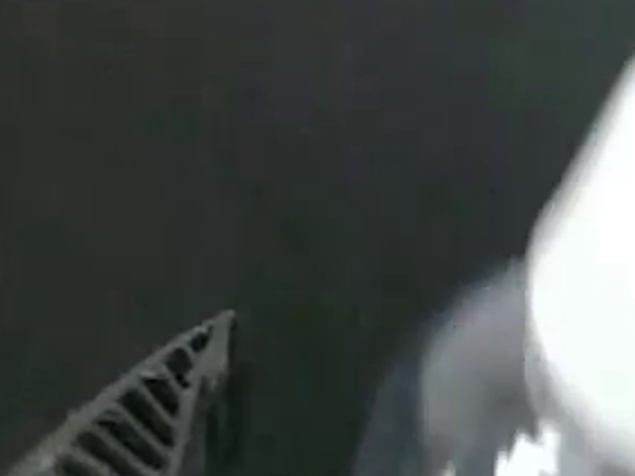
Query: camera to the spot at (384, 378) distance pls
Answer in a sentence.
Result: From the lens, the spot at (384, 378) is about 19.0 cm away.
Query: dist the spot at (84, 232) to the spot at (84, 385)? Answer in a sentence.
Result: Going straight from the spot at (84, 232) to the spot at (84, 385) covers 3.6 cm.
Query: what is distance of the spot at (629, 32) to the camera
Answer in a sentence.
Result: The distance from the camera to the spot at (629, 32) is 25.5 cm.
Query: Answer this for the image: the spot at (12, 171) closer to the camera than the spot at (84, 385)? Yes or no?
Result: No
Query: Give me the range from the camera to the spot at (41, 385). Answer in a sentence.
Result: Looking through the camera, the spot at (41, 385) is about 18.6 cm away.
Query: Of the spot at (458, 19) and the spot at (84, 232), which lies nearer to the camera? Answer in a sentence.
Result: Comparing the spot at (458, 19) with the spot at (84, 232), the nearer to the camera is the spot at (84, 232).
